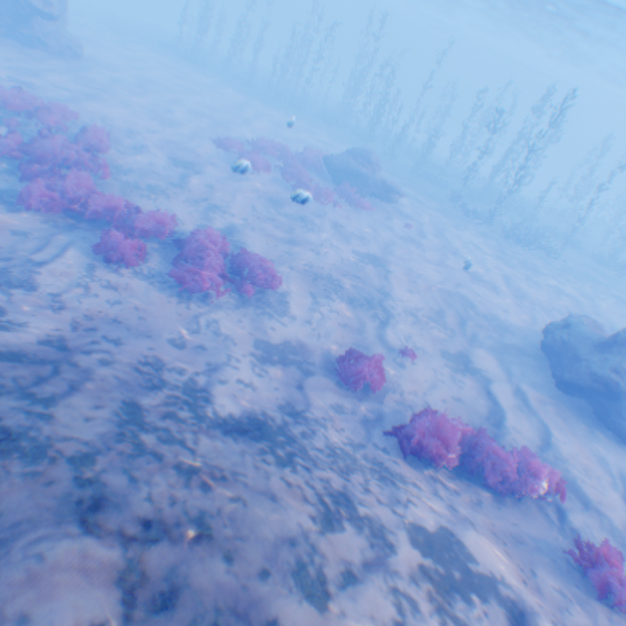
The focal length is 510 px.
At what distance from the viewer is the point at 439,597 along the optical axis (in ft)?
18.3

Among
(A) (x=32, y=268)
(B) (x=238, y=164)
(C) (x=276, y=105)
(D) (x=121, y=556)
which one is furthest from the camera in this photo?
(C) (x=276, y=105)

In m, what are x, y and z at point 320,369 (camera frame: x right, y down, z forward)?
(0.17, 1.13, 10.75)

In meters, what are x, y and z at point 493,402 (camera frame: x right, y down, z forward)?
(4.32, 2.07, 12.28)

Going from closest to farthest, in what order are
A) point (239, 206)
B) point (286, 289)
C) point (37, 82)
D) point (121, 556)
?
1. point (121, 556)
2. point (286, 289)
3. point (239, 206)
4. point (37, 82)

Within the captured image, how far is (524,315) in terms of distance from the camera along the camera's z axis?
18188 millimetres

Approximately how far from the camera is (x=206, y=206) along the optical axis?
15.9 meters

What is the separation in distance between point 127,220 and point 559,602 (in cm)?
1162

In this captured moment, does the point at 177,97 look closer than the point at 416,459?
No

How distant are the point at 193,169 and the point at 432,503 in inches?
576

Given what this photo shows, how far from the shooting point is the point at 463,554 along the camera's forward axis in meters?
6.55

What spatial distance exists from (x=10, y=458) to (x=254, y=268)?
333 inches

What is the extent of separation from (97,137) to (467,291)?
13.4m

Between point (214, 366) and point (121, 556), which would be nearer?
point (121, 556)

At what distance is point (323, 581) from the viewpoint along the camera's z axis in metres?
5.06

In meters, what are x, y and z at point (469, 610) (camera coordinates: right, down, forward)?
(1.66, 3.10, 5.63)

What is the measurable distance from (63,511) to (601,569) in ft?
24.2

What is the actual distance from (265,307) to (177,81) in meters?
24.6

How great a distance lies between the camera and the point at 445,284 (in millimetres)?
17851

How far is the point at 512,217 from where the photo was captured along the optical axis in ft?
111

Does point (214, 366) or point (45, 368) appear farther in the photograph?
point (214, 366)

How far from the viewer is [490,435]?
11031 mm

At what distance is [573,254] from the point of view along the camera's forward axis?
30.8 m
